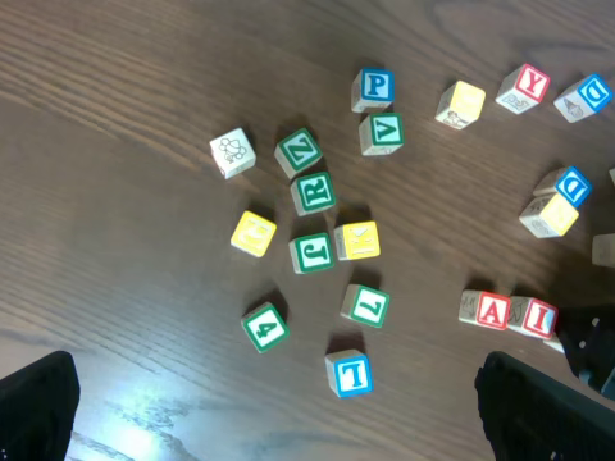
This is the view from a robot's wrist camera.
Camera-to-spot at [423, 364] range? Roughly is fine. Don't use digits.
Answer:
forty centimetres
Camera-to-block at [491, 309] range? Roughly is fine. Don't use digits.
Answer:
thirty-eight centimetres
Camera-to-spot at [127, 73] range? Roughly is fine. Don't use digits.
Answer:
thirty-seven centimetres
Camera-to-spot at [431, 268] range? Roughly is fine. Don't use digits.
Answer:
forty-one centimetres
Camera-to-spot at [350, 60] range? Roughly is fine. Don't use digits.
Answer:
forty-one centimetres
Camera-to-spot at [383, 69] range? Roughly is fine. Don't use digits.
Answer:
forty-two centimetres
